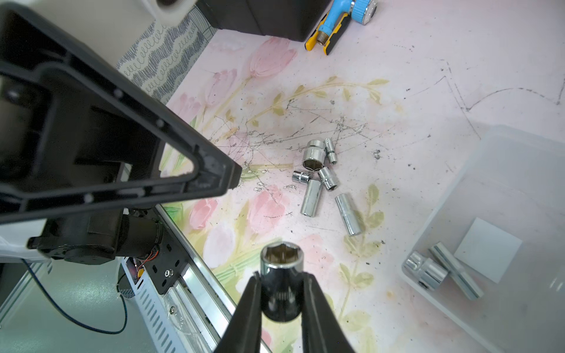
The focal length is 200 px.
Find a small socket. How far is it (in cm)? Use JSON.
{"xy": [328, 179], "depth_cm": 26.8}
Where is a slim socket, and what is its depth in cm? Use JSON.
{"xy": [342, 199], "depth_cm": 25.2}
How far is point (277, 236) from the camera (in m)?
0.29
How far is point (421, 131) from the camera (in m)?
0.25
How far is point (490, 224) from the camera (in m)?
0.20
